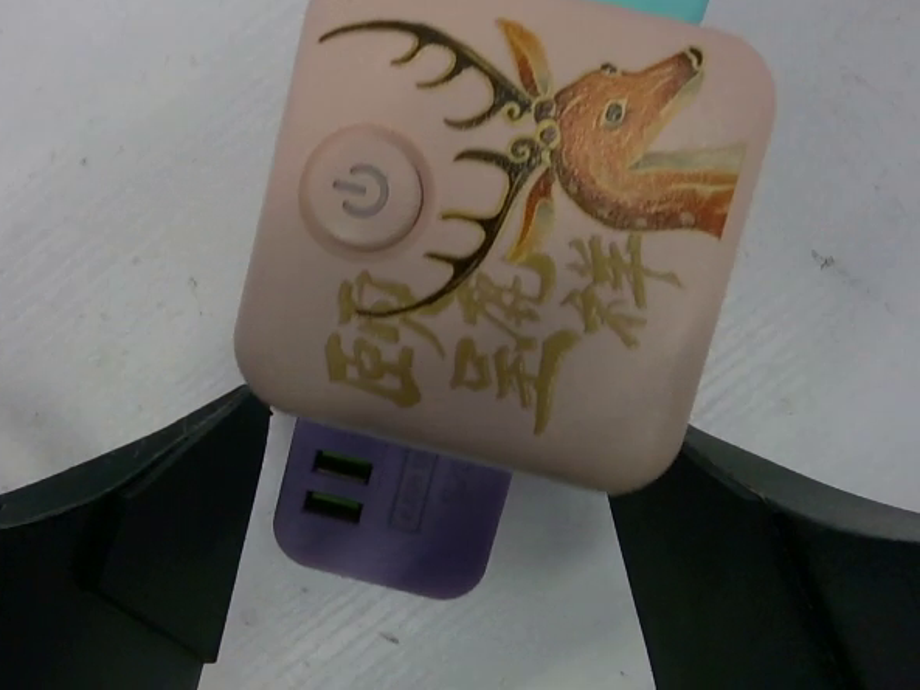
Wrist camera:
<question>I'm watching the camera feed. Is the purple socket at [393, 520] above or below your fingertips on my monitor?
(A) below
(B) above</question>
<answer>(A) below</answer>
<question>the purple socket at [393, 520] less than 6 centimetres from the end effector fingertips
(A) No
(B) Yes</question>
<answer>(B) Yes</answer>
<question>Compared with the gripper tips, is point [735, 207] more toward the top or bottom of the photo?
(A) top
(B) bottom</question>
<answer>(A) top</answer>
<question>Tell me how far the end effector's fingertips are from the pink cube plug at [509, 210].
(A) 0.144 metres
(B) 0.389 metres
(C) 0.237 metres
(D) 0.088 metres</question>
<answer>(D) 0.088 metres</answer>
